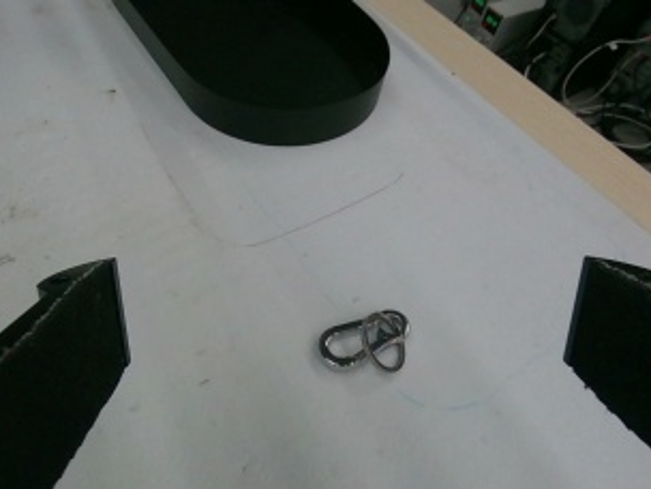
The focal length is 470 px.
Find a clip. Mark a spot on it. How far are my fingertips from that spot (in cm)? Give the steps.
Where the fingertips would meet: pixel (331, 284), depth ~ 11.2 cm
Clip: pixel (382, 329), depth ~ 23.2 cm
Forward = object depth - fingertip depth = 23.2 - 11.2 = 12.0 cm
Right of the fingertips ~ 3.5 cm
Down from the fingertips ~ 3.0 cm
Total distance = sqrt(forward**2 + right**2 + down**2) = sqrt(12.0**2 + 3.5**2 + 3.0**2) = 12.9 cm
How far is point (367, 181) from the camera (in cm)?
29.9
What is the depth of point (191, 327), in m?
0.233
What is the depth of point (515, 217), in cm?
29.2
